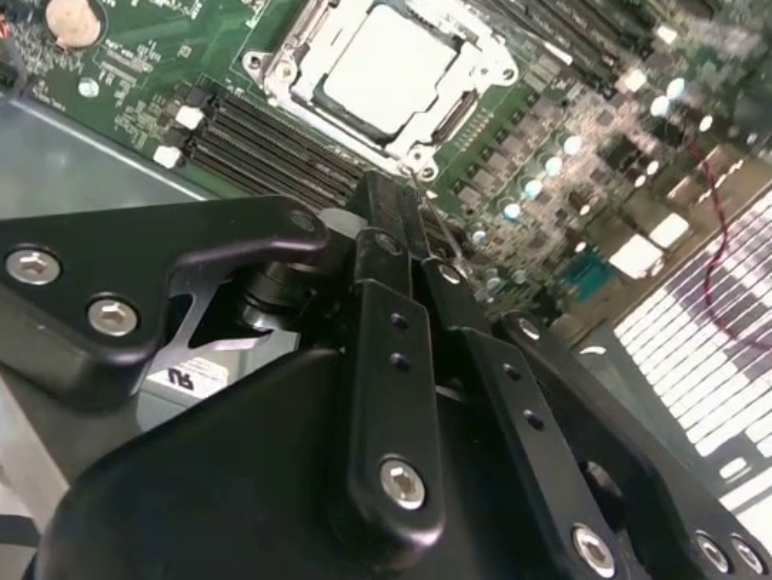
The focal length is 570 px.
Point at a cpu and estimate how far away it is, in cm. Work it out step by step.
Pixel: (388, 72)
Edges: (359, 118), (422, 26)
Size in the image = sqrt((422 - 359)**2 + (118 - 26)**2) = 112 px
Physical size ~ 4.5 cm
Distance from the camera = focal length * physical size / size in the image = 570 * 4.5 / 112 = 22.9 cm
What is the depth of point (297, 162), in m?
0.260
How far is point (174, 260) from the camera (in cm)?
8.7
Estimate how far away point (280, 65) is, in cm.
23.2
